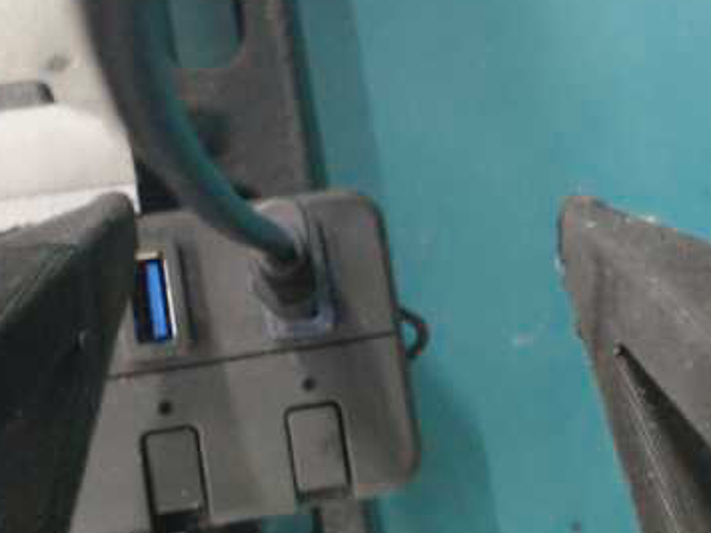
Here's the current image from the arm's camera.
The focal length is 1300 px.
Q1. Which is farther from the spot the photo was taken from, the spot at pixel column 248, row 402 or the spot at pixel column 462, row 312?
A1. spot at pixel column 462, row 312

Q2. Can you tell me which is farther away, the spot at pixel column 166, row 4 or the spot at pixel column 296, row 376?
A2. spot at pixel column 166, row 4

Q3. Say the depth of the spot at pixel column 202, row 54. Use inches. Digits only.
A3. 9.7

